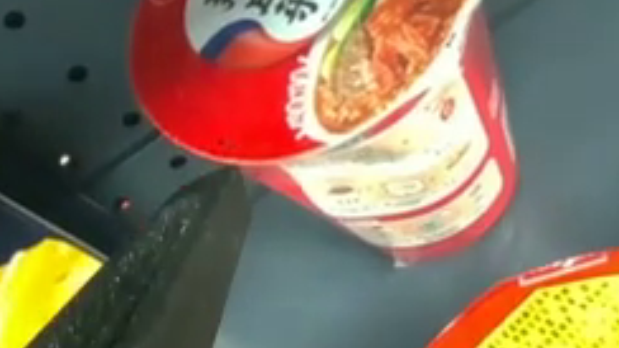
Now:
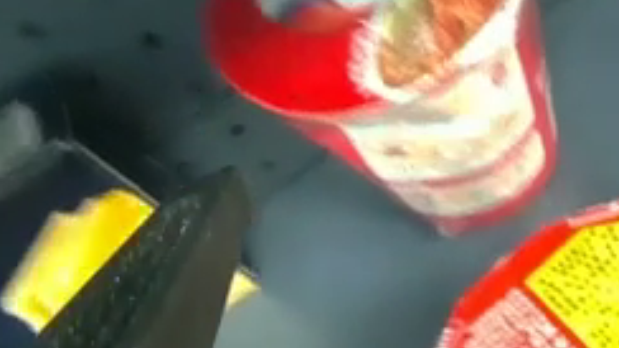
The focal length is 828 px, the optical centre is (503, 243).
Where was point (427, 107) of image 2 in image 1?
[371, 147]
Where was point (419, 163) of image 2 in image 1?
[367, 199]
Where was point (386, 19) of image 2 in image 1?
[324, 55]
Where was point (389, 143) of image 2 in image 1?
[333, 181]
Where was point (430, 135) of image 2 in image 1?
[376, 173]
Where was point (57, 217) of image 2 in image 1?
out of view
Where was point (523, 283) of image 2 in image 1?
out of view
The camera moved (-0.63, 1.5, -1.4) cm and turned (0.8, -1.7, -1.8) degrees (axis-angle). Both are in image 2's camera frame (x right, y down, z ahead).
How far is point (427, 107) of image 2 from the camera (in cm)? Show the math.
Same point in image 1: (371, 147)
Lens distortion: small
Without the rotation = (371, 147) rotated by (-0.8, 1.7, 1.8) degrees = (399, 155)
Shift in y = 155 - 107 = 48 px
Pixels from centre = 155 - 243 = -88 px
Depth = (focal length * move down - pixels from centre * move ahead) / shift = (828 * 1.5 - (-88) * (-1.4)) / 48 = (1242 - 123.2) / 48 = 1118.8 / 48 = 23.3 cm
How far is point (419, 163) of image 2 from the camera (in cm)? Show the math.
Same point in image 1: (367, 199)
Lens distortion: small
Without the rotation = (367, 199) rotated by (-0.8, 1.7, 1.8) degrees = (393, 207)
Shift in y = 207 - 163 = 44 px
Pixels from centre = 207 - 243 = -36 px
Depth = (focal length * move down - pixels from centre * move ahead) / shift = (828 * 1.5 - (-36) * (-1.4)) / 44 = (1242 - 50.4) / 44 = 1191.6 / 44 = 27.1 cm
